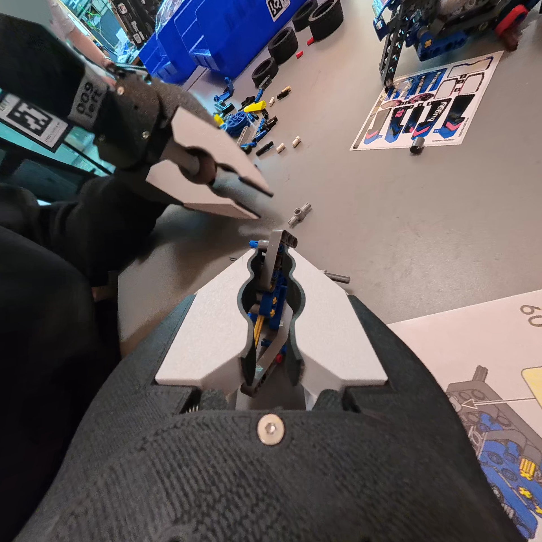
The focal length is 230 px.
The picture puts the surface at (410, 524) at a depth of 3.8 centimetres.
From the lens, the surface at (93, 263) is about 31.6 centimetres away.
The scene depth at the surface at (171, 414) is 5.5 centimetres.
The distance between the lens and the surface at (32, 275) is 23.0 centimetres.
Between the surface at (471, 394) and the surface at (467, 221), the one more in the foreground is the surface at (471, 394).
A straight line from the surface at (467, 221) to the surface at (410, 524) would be 14.5 centimetres long.
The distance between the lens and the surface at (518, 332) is 9.9 centimetres.
